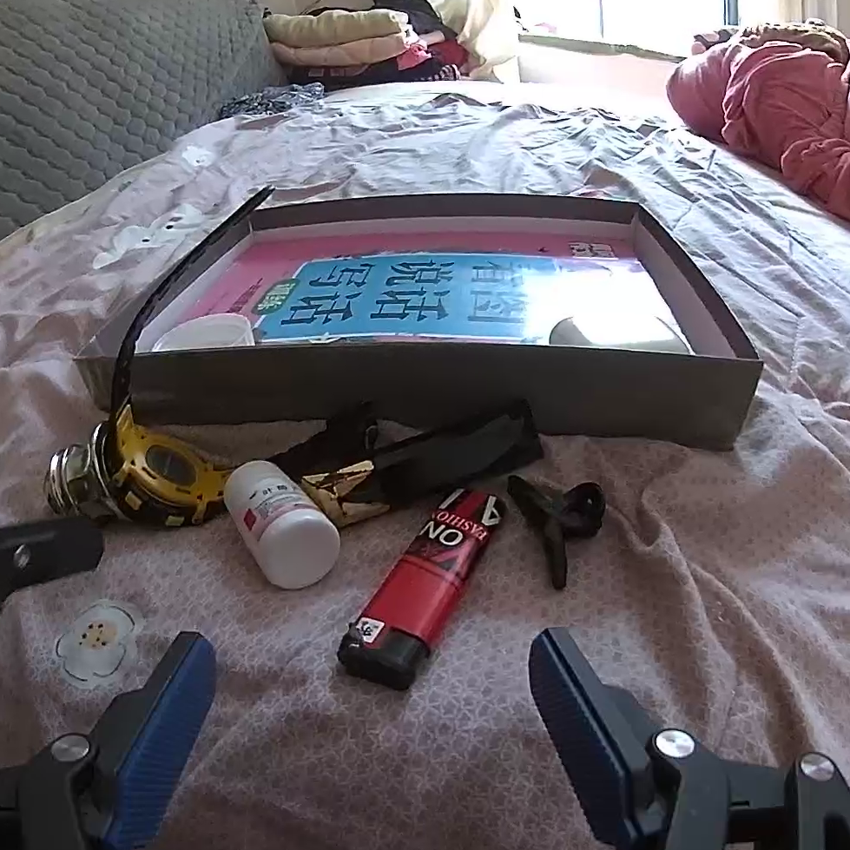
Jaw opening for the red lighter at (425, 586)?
2.2 cm
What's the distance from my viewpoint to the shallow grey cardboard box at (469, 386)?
19.2 cm
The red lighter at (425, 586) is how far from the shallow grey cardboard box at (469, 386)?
8.0 cm
